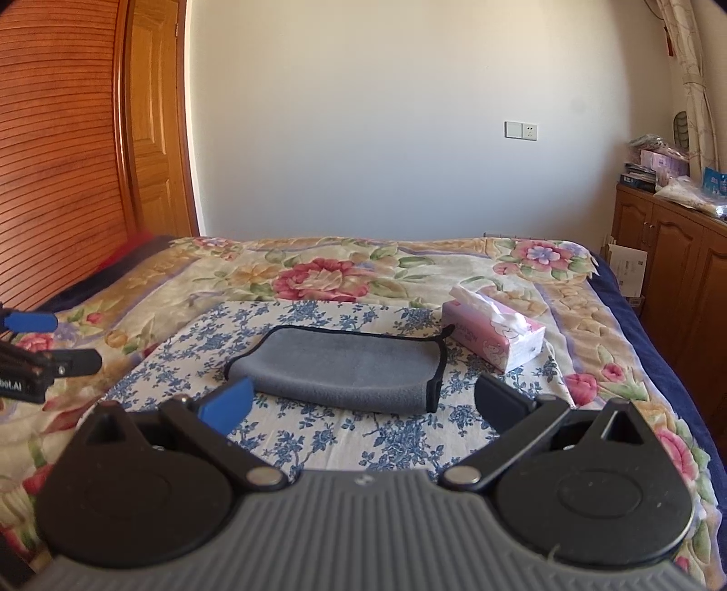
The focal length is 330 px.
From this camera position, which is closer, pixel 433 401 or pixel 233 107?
pixel 433 401

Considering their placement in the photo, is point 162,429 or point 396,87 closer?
point 162,429

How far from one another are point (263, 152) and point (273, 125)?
167 millimetres

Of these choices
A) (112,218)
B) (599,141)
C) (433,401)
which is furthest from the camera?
(599,141)

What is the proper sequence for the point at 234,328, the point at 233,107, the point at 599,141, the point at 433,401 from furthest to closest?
the point at 233,107 → the point at 599,141 → the point at 234,328 → the point at 433,401

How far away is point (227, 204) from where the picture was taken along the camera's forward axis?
193.3 centimetres

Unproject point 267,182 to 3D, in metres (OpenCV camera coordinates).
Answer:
(-0.562, -0.665, 1.820)

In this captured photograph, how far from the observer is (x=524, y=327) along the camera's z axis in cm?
43.2

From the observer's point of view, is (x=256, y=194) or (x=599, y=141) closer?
(x=599, y=141)

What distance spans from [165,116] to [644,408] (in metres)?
2.326

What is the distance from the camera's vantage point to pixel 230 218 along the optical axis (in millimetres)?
1971

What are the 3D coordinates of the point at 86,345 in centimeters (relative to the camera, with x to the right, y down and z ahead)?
(-61.4, 10.6, 54.7)

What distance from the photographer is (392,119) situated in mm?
1532

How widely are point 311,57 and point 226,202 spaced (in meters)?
1.016

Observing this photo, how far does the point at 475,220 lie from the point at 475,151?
35.9 cm

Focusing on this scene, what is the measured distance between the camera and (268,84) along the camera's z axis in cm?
155.2

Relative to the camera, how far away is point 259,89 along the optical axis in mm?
1571

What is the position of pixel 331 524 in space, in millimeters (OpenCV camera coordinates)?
(-5, 36, 44)

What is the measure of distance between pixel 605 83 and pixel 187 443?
203.8 centimetres

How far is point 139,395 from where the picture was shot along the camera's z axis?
0.413m

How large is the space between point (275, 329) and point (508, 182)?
1454mm

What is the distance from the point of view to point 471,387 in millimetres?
432

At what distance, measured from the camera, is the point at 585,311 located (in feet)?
2.052
